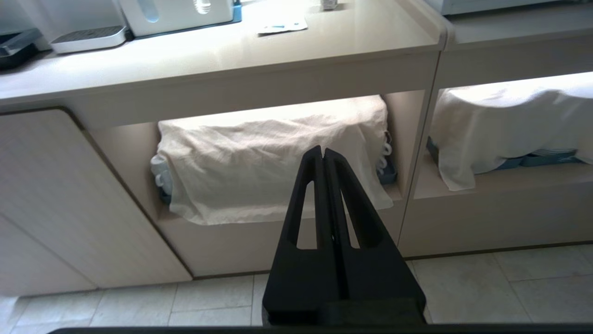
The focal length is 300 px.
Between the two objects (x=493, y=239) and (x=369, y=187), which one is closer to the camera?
(x=369, y=187)

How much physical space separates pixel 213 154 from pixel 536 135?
992mm

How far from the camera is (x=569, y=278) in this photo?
1.117 m

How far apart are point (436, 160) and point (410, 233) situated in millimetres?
280

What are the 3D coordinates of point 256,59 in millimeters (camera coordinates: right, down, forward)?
(-86, -237, 640)

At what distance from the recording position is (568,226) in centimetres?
110.2

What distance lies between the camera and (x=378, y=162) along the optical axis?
0.965 m

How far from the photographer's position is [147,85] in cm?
63.5

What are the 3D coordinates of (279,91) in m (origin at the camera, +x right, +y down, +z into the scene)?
(-0.037, -0.175, 0.660)

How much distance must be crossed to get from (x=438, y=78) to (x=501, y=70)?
0.133 metres

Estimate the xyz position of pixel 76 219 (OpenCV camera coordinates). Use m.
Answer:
(-0.690, 0.153, 0.931)

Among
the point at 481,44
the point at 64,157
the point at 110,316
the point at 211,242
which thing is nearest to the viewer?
the point at 481,44

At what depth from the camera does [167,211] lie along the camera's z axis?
101.0 cm

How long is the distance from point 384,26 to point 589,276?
1232 millimetres

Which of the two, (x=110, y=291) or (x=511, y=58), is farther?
(x=110, y=291)

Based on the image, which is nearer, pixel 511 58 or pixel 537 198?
pixel 511 58

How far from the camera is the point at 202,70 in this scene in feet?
2.072

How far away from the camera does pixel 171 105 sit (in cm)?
67.3

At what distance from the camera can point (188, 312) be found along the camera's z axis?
1.183 m

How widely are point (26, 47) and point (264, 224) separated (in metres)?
0.814

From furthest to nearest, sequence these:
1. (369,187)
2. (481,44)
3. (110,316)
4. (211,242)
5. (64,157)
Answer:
(110,316), (211,242), (369,187), (64,157), (481,44)

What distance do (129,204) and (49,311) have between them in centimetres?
82.7

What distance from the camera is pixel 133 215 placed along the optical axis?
0.923 metres
